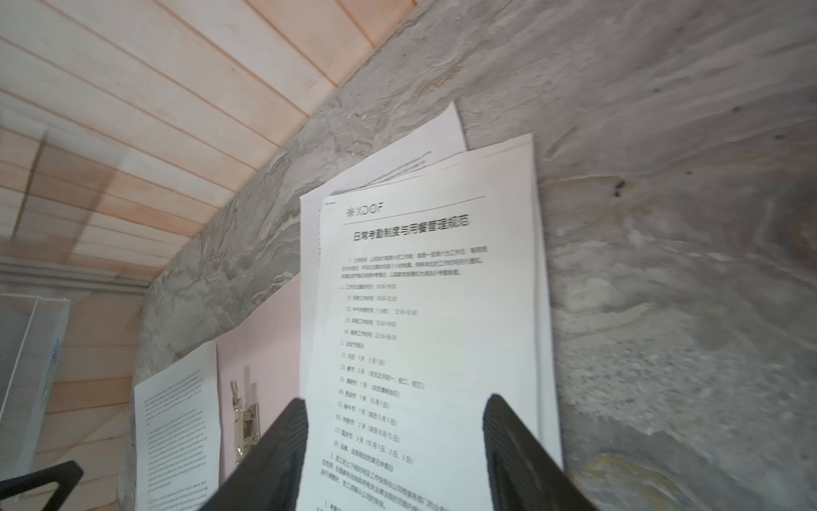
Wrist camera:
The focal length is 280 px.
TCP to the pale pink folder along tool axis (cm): 20.6
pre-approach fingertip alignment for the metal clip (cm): left 16.4; down 23.5
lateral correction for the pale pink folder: left
